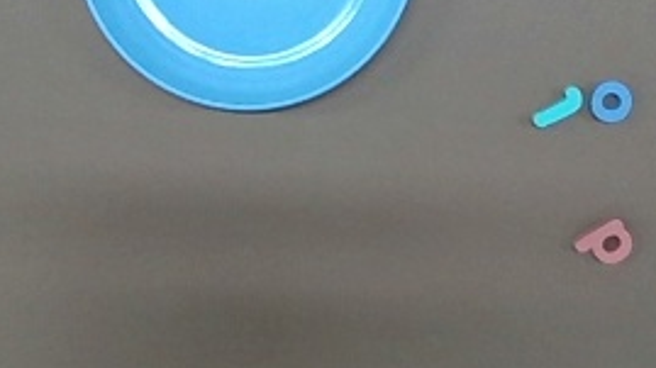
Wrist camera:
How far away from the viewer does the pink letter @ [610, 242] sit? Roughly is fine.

Its depth is about 0.58 meters.

